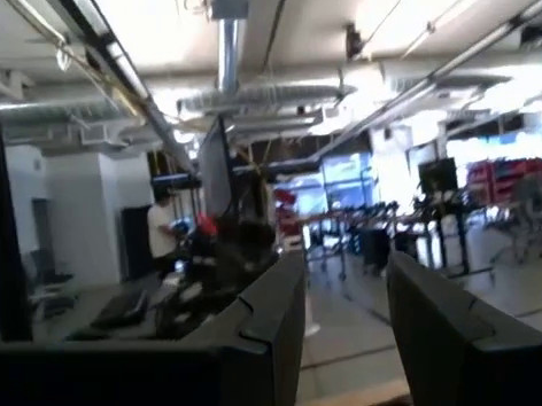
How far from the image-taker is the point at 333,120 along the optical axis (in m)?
5.34

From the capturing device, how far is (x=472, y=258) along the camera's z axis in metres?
4.40

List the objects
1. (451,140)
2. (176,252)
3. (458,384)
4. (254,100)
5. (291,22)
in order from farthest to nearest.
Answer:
(451,140)
(254,100)
(176,252)
(291,22)
(458,384)

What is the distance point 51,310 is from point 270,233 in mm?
4130

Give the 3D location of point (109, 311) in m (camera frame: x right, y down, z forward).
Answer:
(-0.522, 0.354, 1.268)

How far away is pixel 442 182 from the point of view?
4.20 meters

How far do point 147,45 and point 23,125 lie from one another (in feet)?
7.07

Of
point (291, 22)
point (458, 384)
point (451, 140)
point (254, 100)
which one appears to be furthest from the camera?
point (451, 140)

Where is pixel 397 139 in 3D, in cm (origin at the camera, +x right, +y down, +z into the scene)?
(181.1, -90.9, 516.6)

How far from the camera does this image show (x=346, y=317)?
12.159ft

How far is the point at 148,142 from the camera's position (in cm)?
539.4

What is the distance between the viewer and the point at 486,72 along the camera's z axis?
4164mm

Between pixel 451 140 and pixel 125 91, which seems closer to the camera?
pixel 125 91

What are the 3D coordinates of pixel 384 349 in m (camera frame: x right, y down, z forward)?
(0.878, 1.133, 2.807)

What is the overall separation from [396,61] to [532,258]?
2865 millimetres

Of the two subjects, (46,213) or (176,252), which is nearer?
(176,252)

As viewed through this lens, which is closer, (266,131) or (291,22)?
(291,22)

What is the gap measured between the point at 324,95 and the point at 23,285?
167.65 inches

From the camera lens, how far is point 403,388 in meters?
0.85

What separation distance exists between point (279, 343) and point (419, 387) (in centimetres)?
3.5

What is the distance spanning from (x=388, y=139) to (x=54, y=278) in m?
4.85

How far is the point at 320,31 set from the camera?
3526 millimetres

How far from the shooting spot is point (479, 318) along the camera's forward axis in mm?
62
